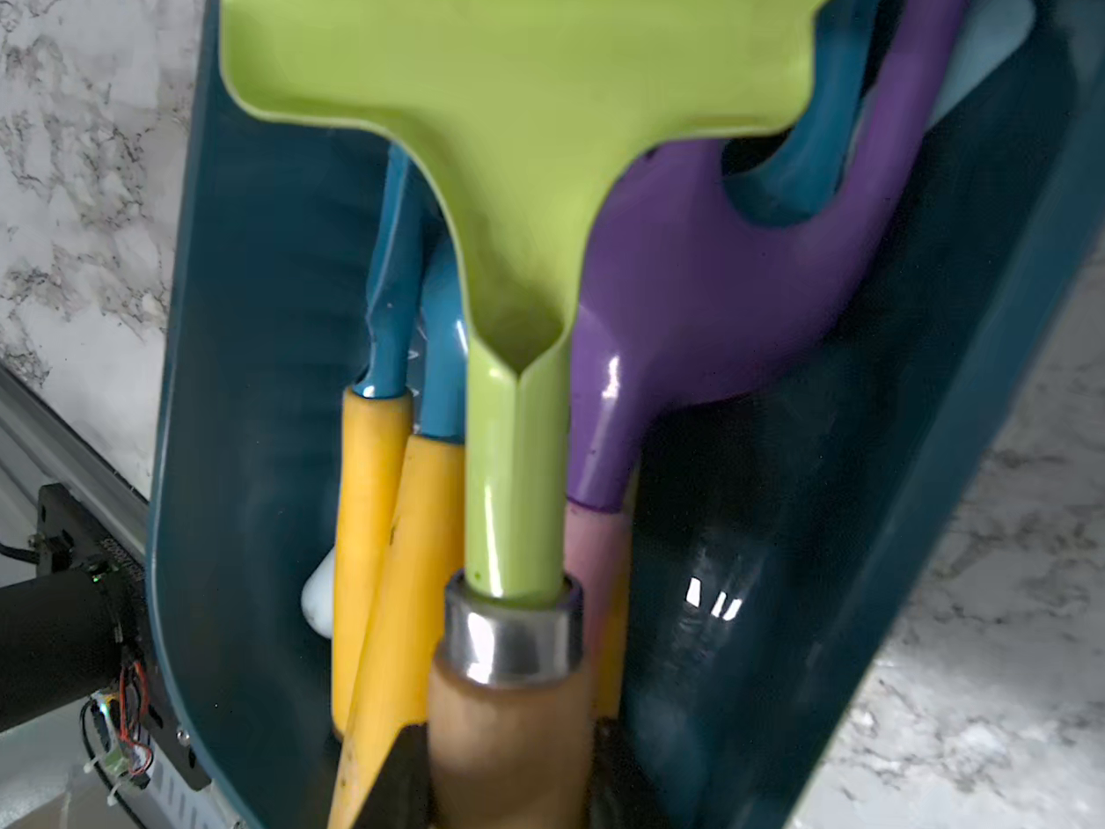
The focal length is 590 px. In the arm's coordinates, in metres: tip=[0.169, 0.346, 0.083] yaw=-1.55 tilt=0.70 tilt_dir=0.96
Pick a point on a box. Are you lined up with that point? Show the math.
Box: pixel (232, 462)
Where the gripper would land if lowered straight down: (659, 620)
Offset right in the image ≈ -0.111 m
Offset up in the image ≈ 0.034 m
Image right, in the arm's axes = (cos(yaw), sin(yaw)) = (cos(-1.55), sin(-1.55)) = (0.021, -1.000)
Image up, in the arm's axes = (-sin(yaw), cos(yaw)) = (1.000, 0.021)
Move = offset right × image right + offset up × image up = -0.111 × (0.021, -1.000) + 0.034 × (1.000, 0.021) = (0.032, 0.112) m
Target = tip + move = (0.169, 0.346) + (0.032, 0.112) = (0.201, 0.458) m
Distance to move = √(0.032² + 0.112²) = 0.116 m
Lined up (within 0.02 m)? 0.116 ≥ 0.02, so no
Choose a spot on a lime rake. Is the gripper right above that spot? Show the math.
Lime rake: pixel (533, 96)
Where the gripper would land if lowered straight down: (659, 620)
Offset right in the image ≈ 0.013 m (as if seen from straight overhead; perspective puts the point's pixel left of the landing spot)
Offset up in the image ≈ 0.088 m
Image right, in the arm's axes = (cos(yaw), sin(yaw)) = (cos(-1.55), sin(-1.55)) = (0.021, -1.000)
Image up, in the arm's axes = (-sin(yaw), cos(yaw)) = (1.000, 0.021)
Move = offset right × image right + offset up × image up = 0.013 × (0.021, -1.000) + 0.088 × (1.000, 0.021) = (0.088, -0.011) m
Target = tip + move = (0.169, 0.346) + (0.088, -0.011) = (0.257, 0.335) m
Distance to move = √(0.088² + (-0.011)²) = 0.089 m
Lined up (within 0.02 m)? 0.089 ≥ 0.02, so no
